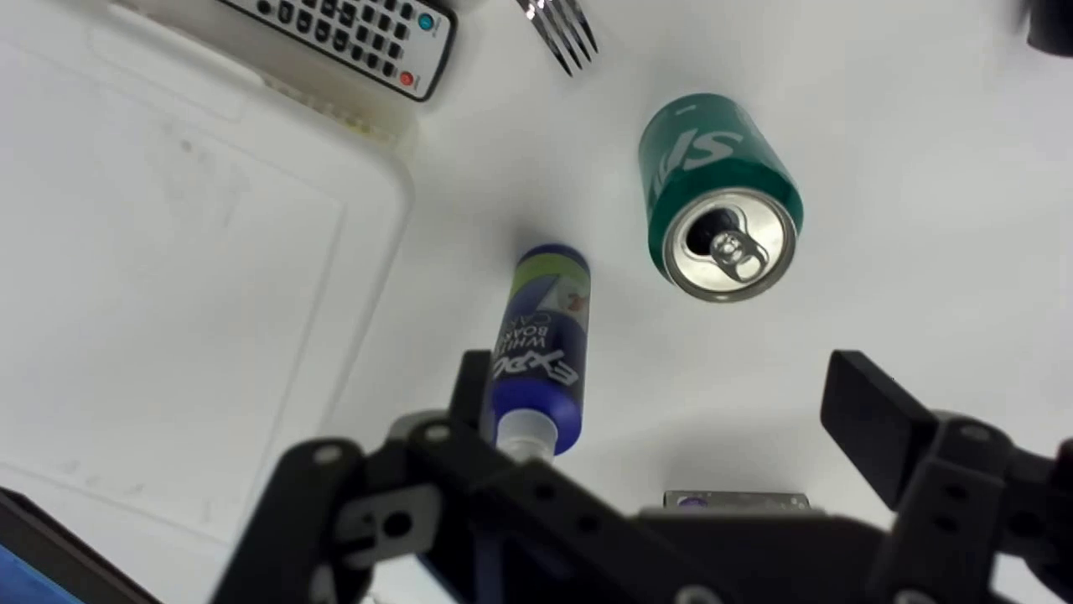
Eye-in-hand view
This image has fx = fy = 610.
**Question:** Quick one: the can seen at (x=724, y=206) narrower than 30 mm?
**Answer:** no

**Question:** On screen, is the remote seen at (x=386, y=36) positioned down or up compared with the can seen at (x=724, y=206)?
**Answer:** up

**Question:** Moving the can seen at (x=724, y=206) horizontally to reach the remote seen at (x=386, y=36): right or left?
**Answer:** left

